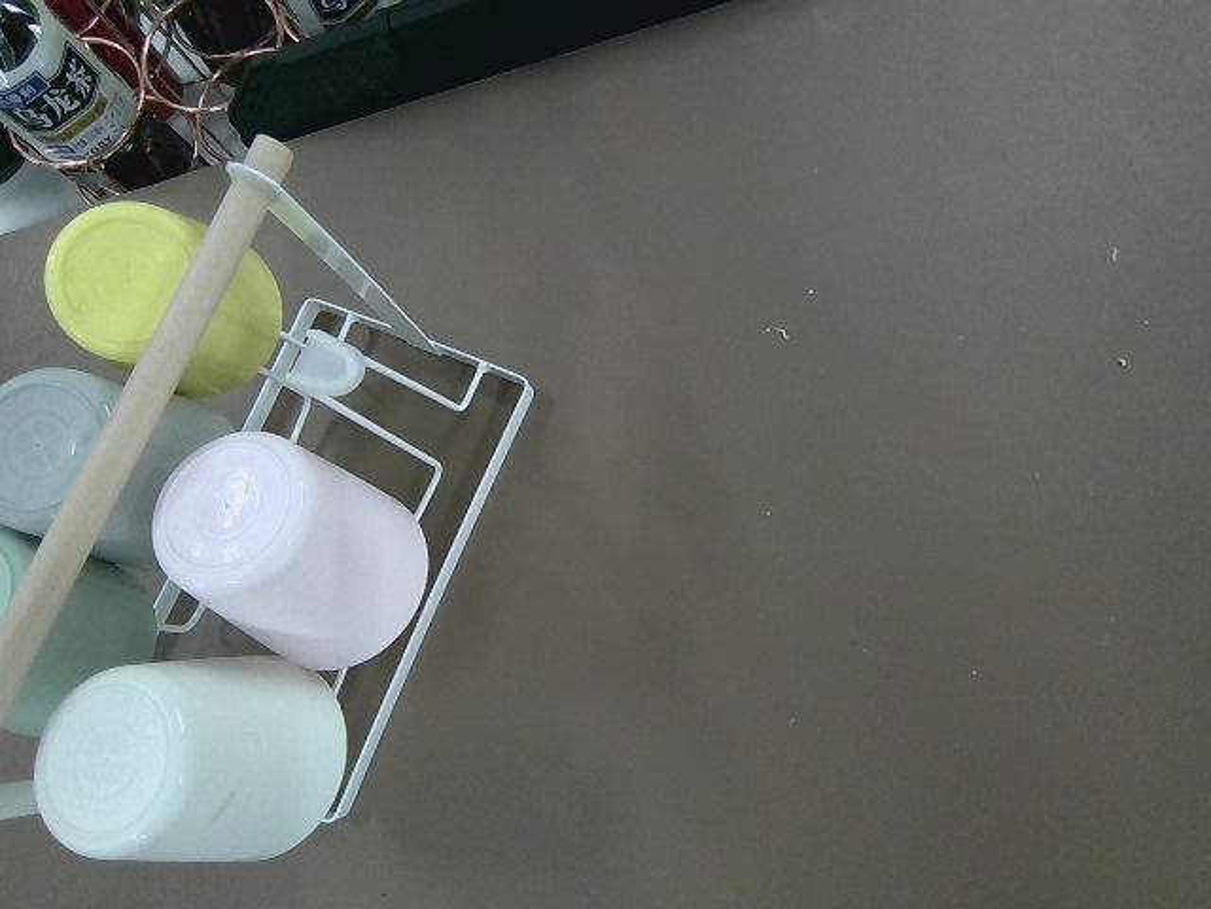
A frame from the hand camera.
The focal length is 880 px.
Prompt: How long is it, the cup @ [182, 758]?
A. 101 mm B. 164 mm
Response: A

